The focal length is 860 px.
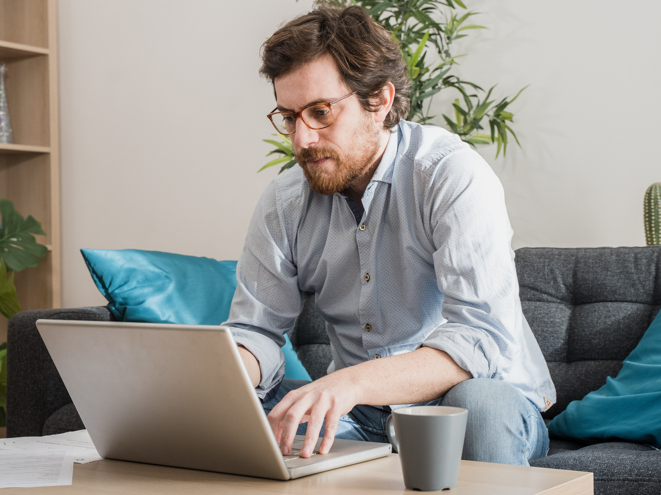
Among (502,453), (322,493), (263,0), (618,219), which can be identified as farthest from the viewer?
(263,0)

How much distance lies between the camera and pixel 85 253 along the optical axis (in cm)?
188

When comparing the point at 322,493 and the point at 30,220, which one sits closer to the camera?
the point at 322,493

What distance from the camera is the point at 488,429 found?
110 cm

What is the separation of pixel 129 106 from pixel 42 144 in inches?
16.8

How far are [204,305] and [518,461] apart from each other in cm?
101

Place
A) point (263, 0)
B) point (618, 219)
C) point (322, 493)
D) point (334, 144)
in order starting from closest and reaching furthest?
1. point (322, 493)
2. point (334, 144)
3. point (618, 219)
4. point (263, 0)

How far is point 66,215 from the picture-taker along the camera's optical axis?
358 cm

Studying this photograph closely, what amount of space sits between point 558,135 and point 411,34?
1.70 ft

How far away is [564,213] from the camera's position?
98.0 inches

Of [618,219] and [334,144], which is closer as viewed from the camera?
[334,144]

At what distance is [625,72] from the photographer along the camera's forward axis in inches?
94.6

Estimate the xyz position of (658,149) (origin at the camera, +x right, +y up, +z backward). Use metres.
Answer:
(0.91, 0.27, -2.36)

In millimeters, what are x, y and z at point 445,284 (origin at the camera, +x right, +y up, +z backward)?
(174, -56, -1293)

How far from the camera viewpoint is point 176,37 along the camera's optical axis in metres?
3.26

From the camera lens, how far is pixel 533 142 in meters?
2.53

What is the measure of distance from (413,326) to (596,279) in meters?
0.72

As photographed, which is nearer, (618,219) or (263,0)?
(618,219)

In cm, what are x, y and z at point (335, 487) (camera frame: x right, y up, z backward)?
(0, -23, -83)

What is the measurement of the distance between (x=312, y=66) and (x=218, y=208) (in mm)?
1773

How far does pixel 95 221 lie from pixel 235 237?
0.73 metres

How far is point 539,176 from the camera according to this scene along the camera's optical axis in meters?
2.52

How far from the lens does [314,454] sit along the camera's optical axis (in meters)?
0.96
